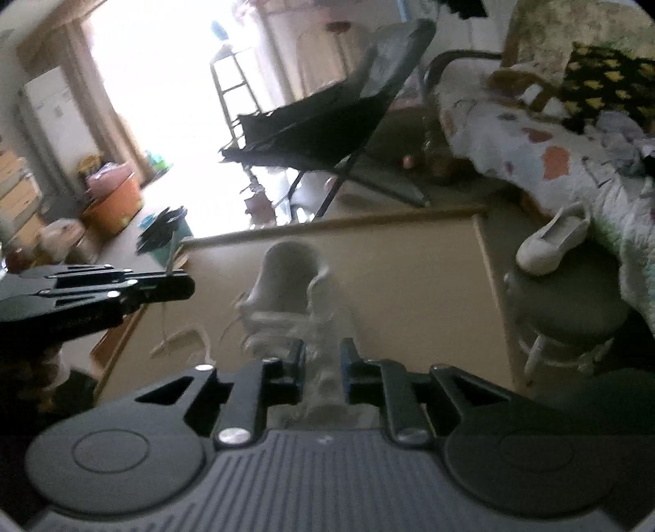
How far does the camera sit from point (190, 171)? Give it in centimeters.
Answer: It's about 247.4 centimeters away.
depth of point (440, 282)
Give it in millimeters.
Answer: Maybe 291 millimeters.
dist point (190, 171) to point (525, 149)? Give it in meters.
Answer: About 2.620 meters.
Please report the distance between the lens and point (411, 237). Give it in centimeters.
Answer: That's 35.2 centimeters.
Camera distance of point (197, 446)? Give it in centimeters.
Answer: Point (197, 446) sits about 4.9 centimeters away.
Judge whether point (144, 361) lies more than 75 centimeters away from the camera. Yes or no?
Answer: No.
